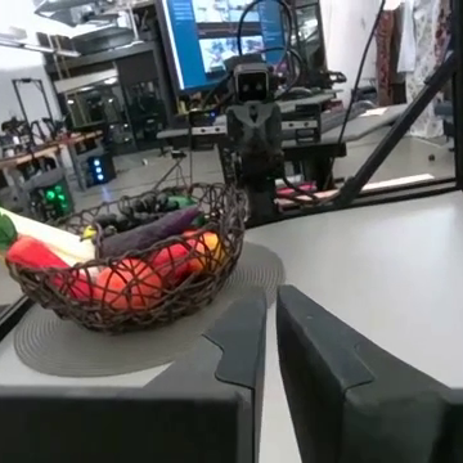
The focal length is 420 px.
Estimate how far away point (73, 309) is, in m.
0.451
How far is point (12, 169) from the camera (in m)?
4.970
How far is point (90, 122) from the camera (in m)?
5.458
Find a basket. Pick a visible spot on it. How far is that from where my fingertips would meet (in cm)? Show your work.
Where the fingertips would meet: at (267, 308), depth ~ 11.0 cm
Basket: at (124, 293), depth ~ 43.2 cm
Forward = object depth - fingertip depth = 43.2 - 11.0 = 32.2 cm
Right of the fingertips ~ -11.8 cm
Down from the fingertips ~ 4.1 cm
Straight-line distance = sqrt(forward**2 + right**2 + down**2) = sqrt(32.2**2 + (-11.8)**2 + 4.1**2) = 34.5 cm
